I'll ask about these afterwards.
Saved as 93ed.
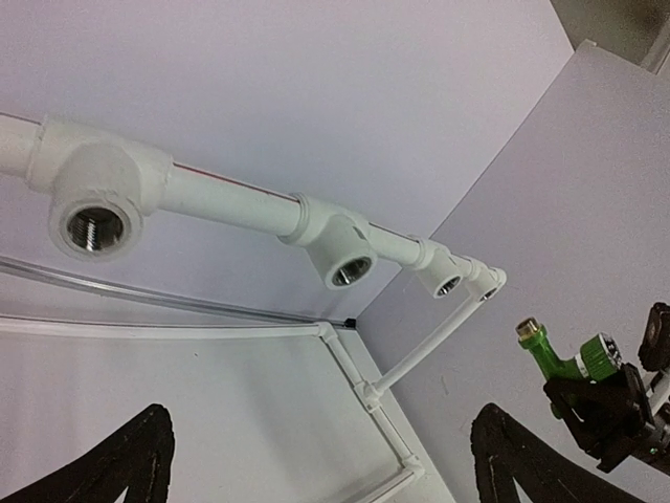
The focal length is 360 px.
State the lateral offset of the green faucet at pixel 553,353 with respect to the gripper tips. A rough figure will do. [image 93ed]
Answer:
Taken left-right from the claw, the green faucet at pixel 553,353 is located 20 centimetres to the right.
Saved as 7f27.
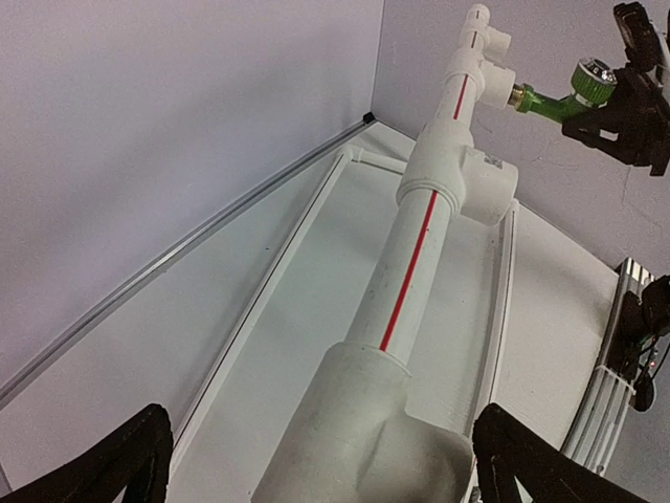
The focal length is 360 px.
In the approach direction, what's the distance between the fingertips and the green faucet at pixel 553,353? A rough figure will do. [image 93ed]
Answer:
The green faucet at pixel 553,353 lies ahead of the gripper tips, along the gripper axis, by 13 centimetres.
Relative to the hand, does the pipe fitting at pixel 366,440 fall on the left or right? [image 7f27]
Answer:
To grasp the pipe fitting at pixel 366,440, the jaws have to slide right.
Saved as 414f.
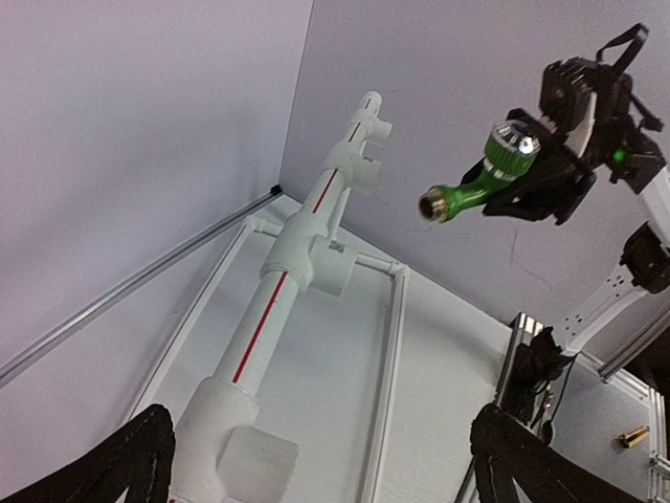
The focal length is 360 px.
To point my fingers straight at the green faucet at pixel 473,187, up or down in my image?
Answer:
To aim directly at the green faucet at pixel 473,187, the end effector must shift, in its own camera frame, up.
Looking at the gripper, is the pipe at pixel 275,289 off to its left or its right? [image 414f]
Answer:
With the gripper as reference, the pipe at pixel 275,289 sits to the left.
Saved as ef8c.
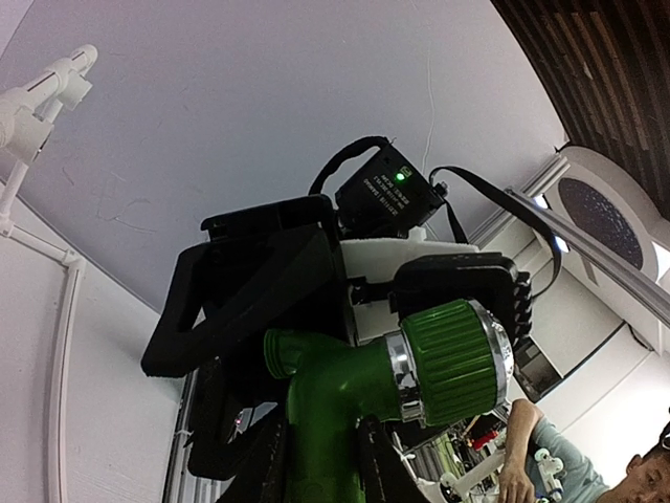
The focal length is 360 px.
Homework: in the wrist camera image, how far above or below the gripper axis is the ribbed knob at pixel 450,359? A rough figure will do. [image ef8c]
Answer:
The gripper-frame vertical offset from the gripper line to the ribbed knob at pixel 450,359 comes out to 2 centimetres up.
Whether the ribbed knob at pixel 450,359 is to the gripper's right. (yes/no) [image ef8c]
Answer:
yes
